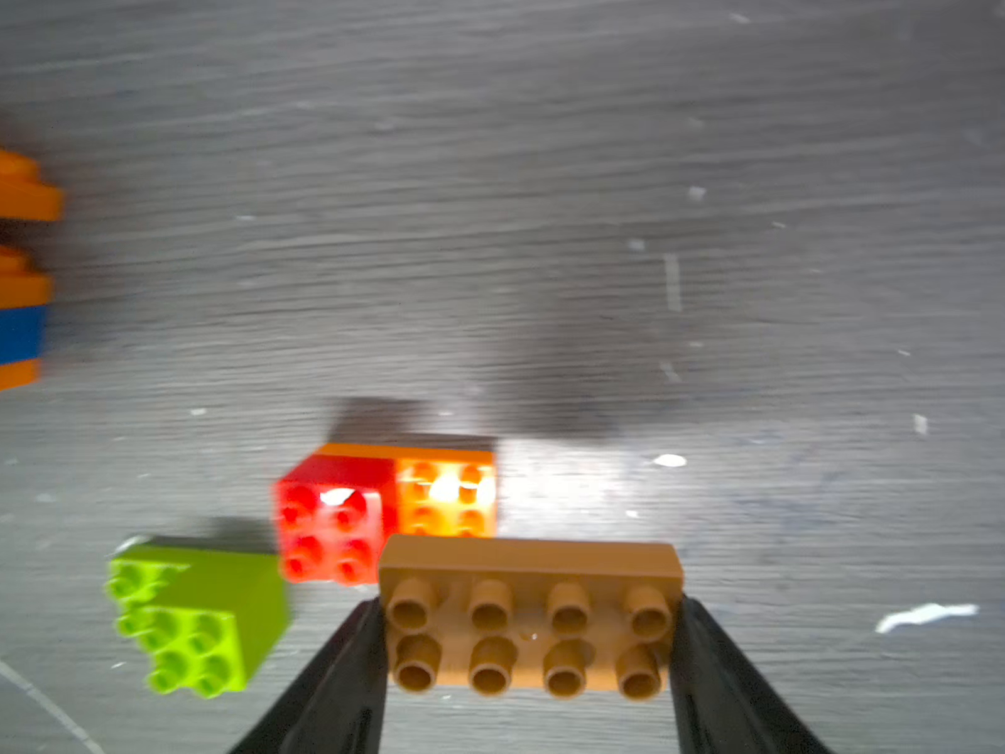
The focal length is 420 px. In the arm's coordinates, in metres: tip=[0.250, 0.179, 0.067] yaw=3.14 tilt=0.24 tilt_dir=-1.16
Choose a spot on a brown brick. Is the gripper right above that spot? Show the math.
Brown brick: at (531, 568)
Spot straight below the gripper: (544, 620)
Offset right in the image ≈ -0.002 m
Offset up in the image ≈ 0.017 m
Image right, in the arm's axes = (cos(yaw), sin(yaw)) = (cos(3.14), sin(3.14)) = (-1.000, 0.002)
Image up, in the arm's axes = (-sin(yaw), cos(yaw)) = (-0.002, -1.000)
Move = offset right × image right + offset up × image up = -0.002 × (-1.000, 0.002) + 0.017 × (-0.002, -1.000) = (0.002, -0.017) m
New position = tip + move = (0.250, 0.179) + (0.002, -0.017) = (0.252, 0.162) m
Distance to move = √(0.002² + (-0.017)²) = 0.017 m
Lined up (within 0.02 m)? 0.017 < 0.02, so yes
